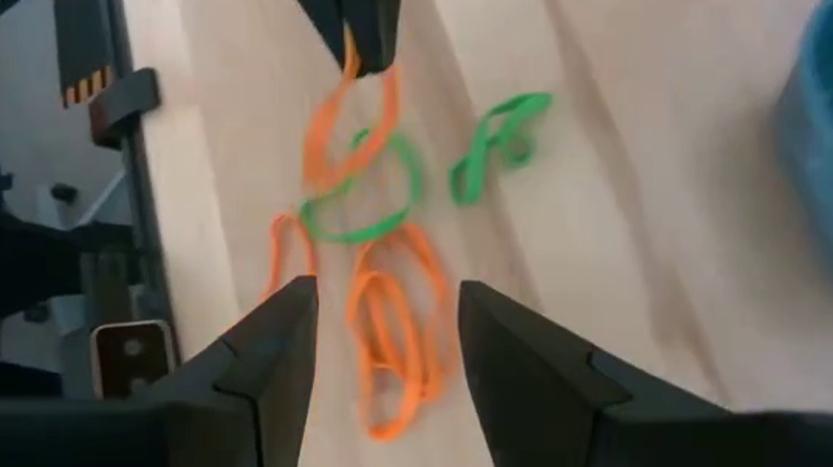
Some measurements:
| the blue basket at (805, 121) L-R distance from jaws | right: 4.1 inches |
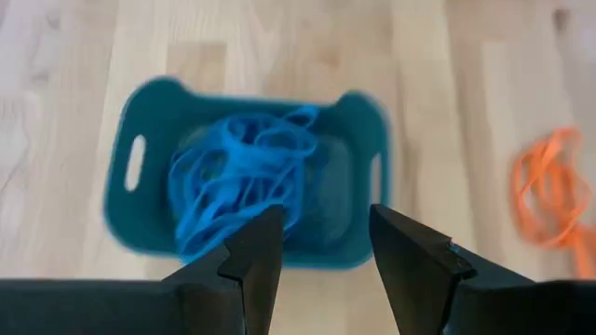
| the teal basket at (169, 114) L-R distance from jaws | left: 3.8 inches |
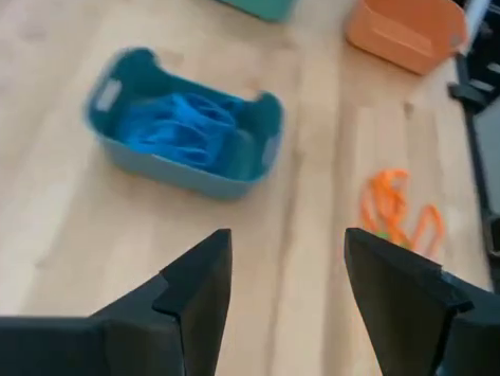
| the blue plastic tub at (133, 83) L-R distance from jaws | left: 4.9 inches |
